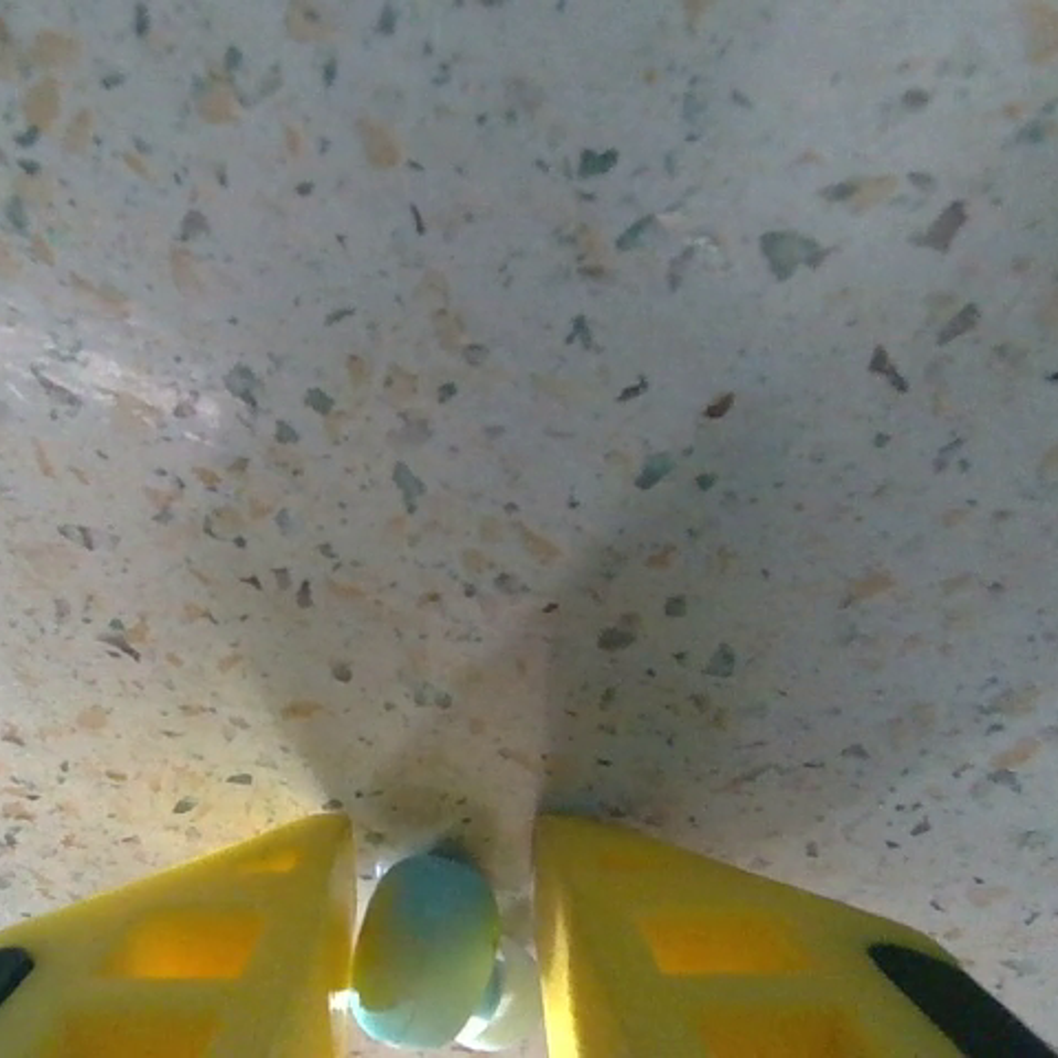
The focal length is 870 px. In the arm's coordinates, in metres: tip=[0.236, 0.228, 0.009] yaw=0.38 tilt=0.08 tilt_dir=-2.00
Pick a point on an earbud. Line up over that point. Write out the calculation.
Earbud: at (424, 959)
Spot straight below the gripper: (443, 858)
Gap right in the picture ≈ -0.001 m
Gap up in the picture ≈ 0.000 m
Picture right, in the arm's axes = (cos(yaw), sin(yaw)) = (cos(0.38), sin(0.38)) = (0.929, 0.371)
Picture up, in the arm's axes = (-sin(yaw), cos(yaw)) = (-0.371, 0.929)
Move = gap right × picture right + gap up × picture up = -0.001 × (0.929, 0.371) + 0.000 × (-0.371, 0.929) = (-0.001, 0.000) m
New position = tip + move = (0.236, 0.228) + (-0.001, 0.000) = (0.235, 0.228) m
Distance to move = √((-0.001)² + 0.000²) = 0.001 m
Already lined up (within 0.02 m)? 0.001 < 0.02, so yes
